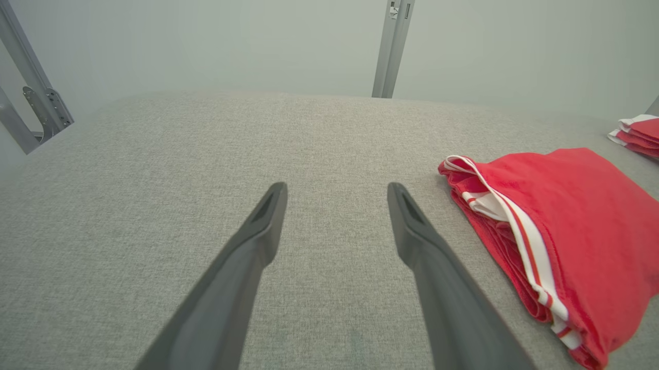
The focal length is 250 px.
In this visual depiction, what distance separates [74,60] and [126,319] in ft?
2.693

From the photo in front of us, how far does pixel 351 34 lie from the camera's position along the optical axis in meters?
0.642

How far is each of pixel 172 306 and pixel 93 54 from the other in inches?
31.21

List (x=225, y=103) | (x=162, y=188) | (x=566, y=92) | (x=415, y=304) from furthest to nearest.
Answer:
(x=566, y=92)
(x=225, y=103)
(x=162, y=188)
(x=415, y=304)

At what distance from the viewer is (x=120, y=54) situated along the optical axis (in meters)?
0.626

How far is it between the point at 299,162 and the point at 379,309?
0.162m

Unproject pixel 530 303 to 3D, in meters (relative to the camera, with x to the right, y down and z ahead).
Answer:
(0.144, 0.088, 0.175)

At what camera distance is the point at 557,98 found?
2.735 feet

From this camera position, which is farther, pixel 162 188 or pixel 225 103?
pixel 225 103

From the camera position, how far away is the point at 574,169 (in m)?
0.232

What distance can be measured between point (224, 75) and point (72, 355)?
2.254 feet

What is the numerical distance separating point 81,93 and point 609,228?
108.7 cm

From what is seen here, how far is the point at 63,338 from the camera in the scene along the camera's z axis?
0.143 metres

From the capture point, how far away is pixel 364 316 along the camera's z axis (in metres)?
0.168

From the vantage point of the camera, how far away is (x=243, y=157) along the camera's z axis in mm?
275

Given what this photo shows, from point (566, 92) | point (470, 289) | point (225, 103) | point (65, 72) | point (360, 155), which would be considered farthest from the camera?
point (566, 92)

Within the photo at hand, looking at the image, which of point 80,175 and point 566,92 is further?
point 566,92

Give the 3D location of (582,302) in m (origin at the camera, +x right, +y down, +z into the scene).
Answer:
(0.163, 0.078, 0.153)

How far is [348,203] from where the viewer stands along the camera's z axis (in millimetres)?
235

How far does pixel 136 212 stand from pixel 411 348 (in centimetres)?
23.7

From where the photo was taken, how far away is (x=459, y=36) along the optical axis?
0.667 metres

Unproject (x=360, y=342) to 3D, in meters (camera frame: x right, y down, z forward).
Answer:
(0.020, 0.102, 0.158)

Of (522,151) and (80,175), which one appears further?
(522,151)
